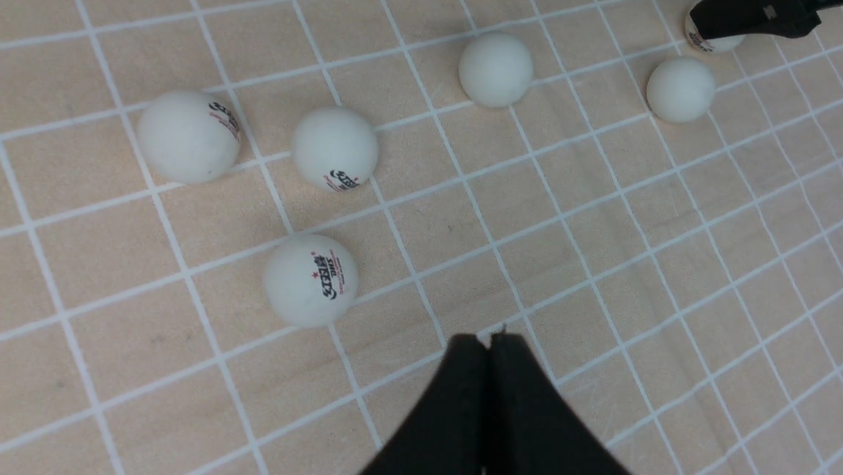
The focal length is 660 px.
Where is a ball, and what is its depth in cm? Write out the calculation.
Position in the image: (187, 128)
Opposite edges: (188, 90), (188, 183)
Size in the image = 183 - 90 = 93 px
Actual size ≈ 3.9 cm
Depth = focal length × actual size / size in the image = 660 × 3.9 / 93 = 27.7 cm
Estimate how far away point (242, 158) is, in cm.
31.5
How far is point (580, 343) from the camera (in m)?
0.362
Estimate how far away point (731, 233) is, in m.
0.431
